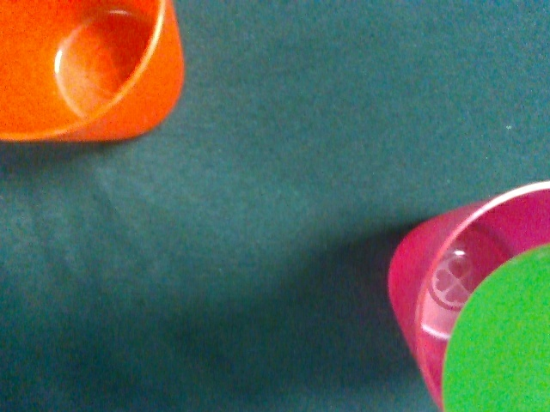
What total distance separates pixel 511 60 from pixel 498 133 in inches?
1.21

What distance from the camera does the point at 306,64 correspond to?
221 mm

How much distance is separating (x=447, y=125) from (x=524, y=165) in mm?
36

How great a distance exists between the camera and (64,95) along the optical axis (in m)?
0.220

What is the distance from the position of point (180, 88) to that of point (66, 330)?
11.2cm

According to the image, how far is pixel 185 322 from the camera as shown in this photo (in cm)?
22.1

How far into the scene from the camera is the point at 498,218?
0.656 feet

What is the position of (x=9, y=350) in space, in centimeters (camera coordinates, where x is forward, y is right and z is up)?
(22.2, -11.2, -6.1)

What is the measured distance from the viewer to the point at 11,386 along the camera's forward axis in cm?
22.2

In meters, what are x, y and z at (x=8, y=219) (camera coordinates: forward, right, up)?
(0.223, -0.113, -0.005)

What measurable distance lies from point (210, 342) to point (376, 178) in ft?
0.322

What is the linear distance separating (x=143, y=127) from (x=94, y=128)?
0.053 m

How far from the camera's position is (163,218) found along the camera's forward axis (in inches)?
8.73

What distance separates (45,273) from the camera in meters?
0.222

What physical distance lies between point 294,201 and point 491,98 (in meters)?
0.093

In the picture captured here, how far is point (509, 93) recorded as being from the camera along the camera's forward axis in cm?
21.9

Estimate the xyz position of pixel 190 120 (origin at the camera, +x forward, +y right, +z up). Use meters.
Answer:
(0.222, -0.036, 0.037)

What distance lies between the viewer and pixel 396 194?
22.0cm
